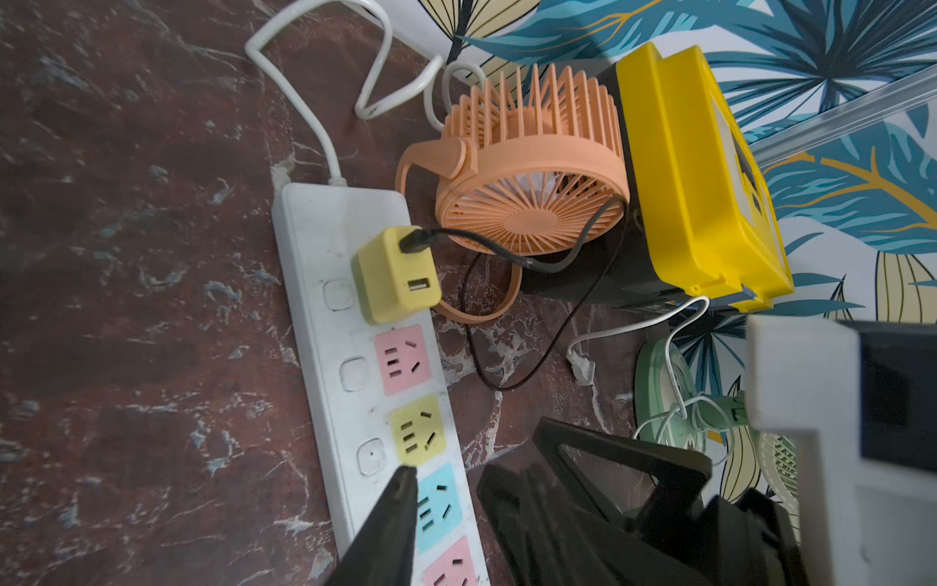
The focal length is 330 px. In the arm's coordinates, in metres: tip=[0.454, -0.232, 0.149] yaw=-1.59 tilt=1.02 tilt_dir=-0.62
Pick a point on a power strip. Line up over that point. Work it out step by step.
Power strip: pixel (372, 369)
Spot straight below the gripper: (331, 448)
Offset right in the picture ≈ 0.017 m
Offset up in the picture ≈ 0.037 m
Picture right, in the arm's axes = (cos(yaw), sin(yaw)) = (cos(-1.59), sin(-1.59)) = (-0.019, -1.000)
Picture up, in the arm's axes = (-sin(yaw), cos(yaw)) = (1.000, -0.019)
Move = offset right × picture right + offset up × picture up = 0.017 × (-0.019, -1.000) + 0.037 × (1.000, -0.019) = (0.037, -0.018) m
Target = tip + move = (0.454, -0.232) + (0.037, -0.018) = (0.491, -0.250) m
Distance to move = √(0.037² + (-0.018)²) = 0.041 m
Lined up to begin with (within 0.02 m)? 0.041 ≥ 0.02, so no
